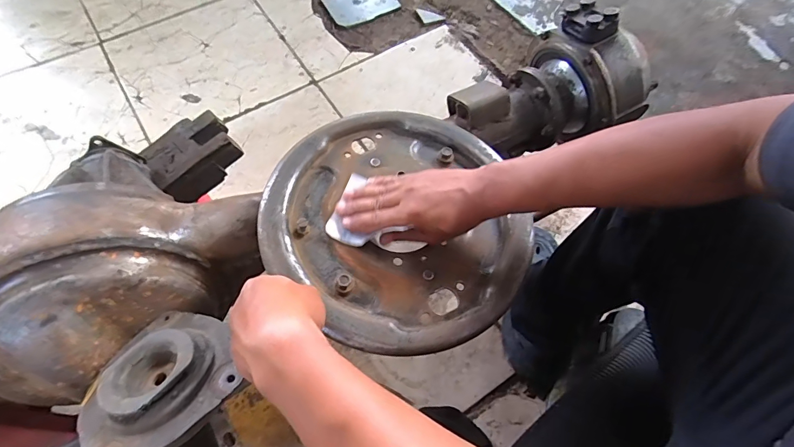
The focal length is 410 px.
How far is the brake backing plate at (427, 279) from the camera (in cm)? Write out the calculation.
Endpoints: (257, 232), (533, 232)
Physical size ≈ 31.3 cm
Size in the image = 533 - 257 = 276 px
Depth = focal length · physical size / size in the image = 410 · 31.3 / 276 = 46.5 cm
